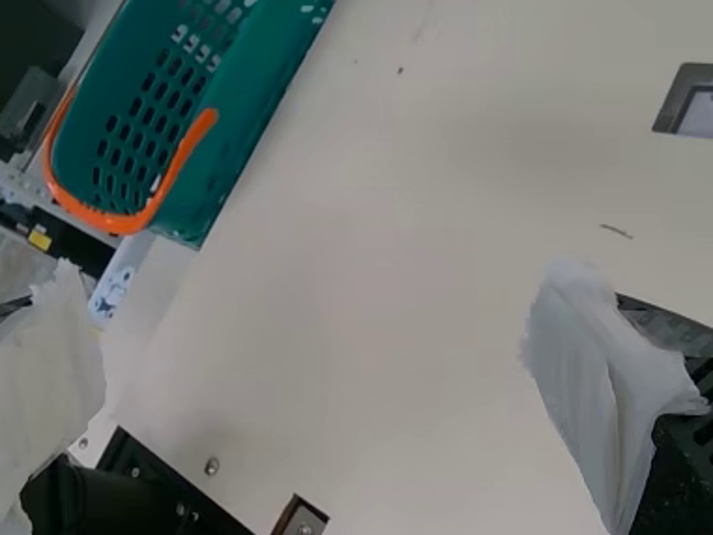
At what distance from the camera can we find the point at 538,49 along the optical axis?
0.55 metres

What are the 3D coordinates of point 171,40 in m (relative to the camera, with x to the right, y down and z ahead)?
(-0.217, -0.265, 0.880)

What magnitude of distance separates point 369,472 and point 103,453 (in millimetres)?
303

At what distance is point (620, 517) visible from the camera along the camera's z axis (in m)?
0.09

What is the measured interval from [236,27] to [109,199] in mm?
267

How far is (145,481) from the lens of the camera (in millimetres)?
586

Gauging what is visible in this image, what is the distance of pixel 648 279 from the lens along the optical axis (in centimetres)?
42.4

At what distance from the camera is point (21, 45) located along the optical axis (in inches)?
46.00

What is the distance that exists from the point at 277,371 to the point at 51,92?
0.82m

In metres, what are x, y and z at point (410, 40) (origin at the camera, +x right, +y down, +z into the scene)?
(0.046, -0.191, 0.635)

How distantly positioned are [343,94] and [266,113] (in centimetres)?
8.7

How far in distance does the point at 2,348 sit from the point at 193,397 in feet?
1.75

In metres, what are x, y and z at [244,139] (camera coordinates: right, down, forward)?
(-0.105, -0.119, 0.695)

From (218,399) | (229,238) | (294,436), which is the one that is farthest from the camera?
(229,238)

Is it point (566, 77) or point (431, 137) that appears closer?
point (566, 77)

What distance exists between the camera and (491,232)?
50.2cm

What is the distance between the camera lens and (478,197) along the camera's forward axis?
0.52 meters

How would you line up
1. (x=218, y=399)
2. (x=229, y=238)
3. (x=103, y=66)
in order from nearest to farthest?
(x=218, y=399), (x=229, y=238), (x=103, y=66)

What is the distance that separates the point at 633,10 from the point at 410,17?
201mm

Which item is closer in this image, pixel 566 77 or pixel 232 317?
pixel 566 77

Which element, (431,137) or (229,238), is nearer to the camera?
(431,137)

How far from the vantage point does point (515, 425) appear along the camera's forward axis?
431 mm

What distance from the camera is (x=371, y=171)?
23.46 inches
